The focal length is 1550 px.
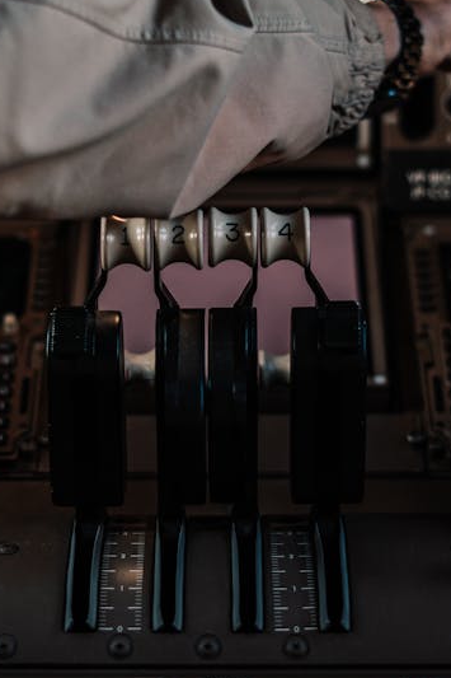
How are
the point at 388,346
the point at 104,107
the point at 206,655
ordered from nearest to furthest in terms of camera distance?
1. the point at 104,107
2. the point at 206,655
3. the point at 388,346

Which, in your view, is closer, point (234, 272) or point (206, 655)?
point (206, 655)

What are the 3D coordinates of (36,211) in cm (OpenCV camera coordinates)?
(-17, -11, 137)

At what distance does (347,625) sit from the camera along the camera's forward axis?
5.88ft

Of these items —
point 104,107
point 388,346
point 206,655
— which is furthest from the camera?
point 388,346

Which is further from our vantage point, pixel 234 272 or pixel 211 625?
pixel 234 272

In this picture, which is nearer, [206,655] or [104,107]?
[104,107]

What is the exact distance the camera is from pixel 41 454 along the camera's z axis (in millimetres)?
2285

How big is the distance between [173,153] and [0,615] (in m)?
0.67

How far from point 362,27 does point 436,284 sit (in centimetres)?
92

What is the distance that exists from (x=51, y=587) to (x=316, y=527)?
33 centimetres

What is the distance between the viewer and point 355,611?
71.3 inches

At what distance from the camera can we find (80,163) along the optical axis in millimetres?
1353

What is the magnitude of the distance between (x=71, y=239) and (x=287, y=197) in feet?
1.22

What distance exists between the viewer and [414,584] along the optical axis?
183 cm

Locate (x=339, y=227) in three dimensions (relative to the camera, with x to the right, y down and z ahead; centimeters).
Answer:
(19, -19, 257)

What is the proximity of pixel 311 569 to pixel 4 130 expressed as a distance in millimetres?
789

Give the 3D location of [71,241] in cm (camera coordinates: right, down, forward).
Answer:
(-26, -16, 257)

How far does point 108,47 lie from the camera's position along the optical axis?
1.30 meters

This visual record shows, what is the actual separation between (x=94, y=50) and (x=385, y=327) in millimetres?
1235

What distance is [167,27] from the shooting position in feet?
4.38

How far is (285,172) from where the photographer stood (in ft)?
8.65

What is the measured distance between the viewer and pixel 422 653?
1781 millimetres
